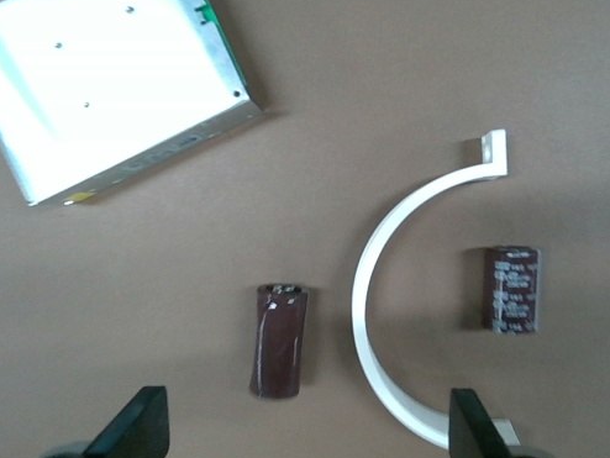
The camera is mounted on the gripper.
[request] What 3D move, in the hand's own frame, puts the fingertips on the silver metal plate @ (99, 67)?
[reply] Move 0.113 m to the left, 0.140 m up and 0.093 m forward.
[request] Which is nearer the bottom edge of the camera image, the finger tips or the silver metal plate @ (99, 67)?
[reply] The finger tips are closer to the bottom edge than the silver metal plate @ (99, 67).
